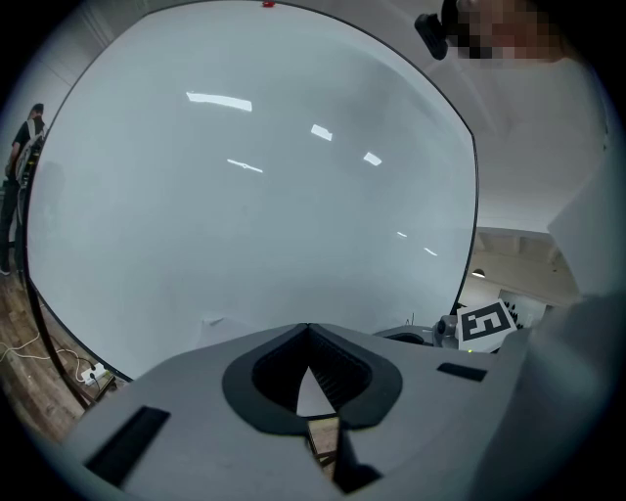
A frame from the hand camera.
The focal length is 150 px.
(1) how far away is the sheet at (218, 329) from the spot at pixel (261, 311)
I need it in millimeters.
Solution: The distance is about 58 millimeters.
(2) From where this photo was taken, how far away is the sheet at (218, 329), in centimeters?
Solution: About 14.4 centimeters.
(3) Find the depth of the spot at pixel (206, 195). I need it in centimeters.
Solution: Roughly 12.6 centimeters.
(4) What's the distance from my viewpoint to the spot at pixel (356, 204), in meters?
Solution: Looks like 0.171 meters.
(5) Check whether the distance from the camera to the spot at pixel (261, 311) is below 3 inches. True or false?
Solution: False
